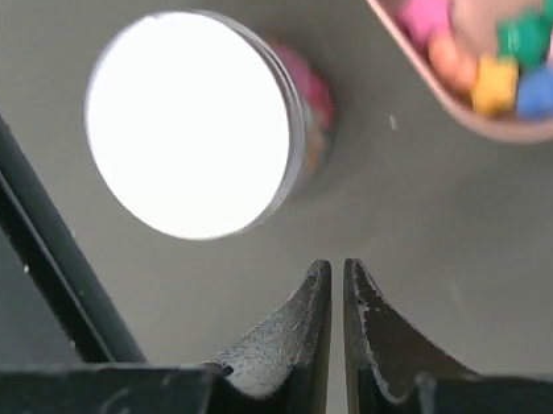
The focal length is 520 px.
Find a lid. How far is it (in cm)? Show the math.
Pixel: (186, 115)
Opposite edges: (187, 13), (187, 237)
Apparent span = 237 − 13 = 224 px
Real span ≈ 8.2 cm
Depth = focal length × real span ÷ apparent span = 520 × 8.2 ÷ 224 = 19.0 cm
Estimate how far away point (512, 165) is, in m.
0.234
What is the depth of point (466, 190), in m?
0.241
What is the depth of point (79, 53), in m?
0.268
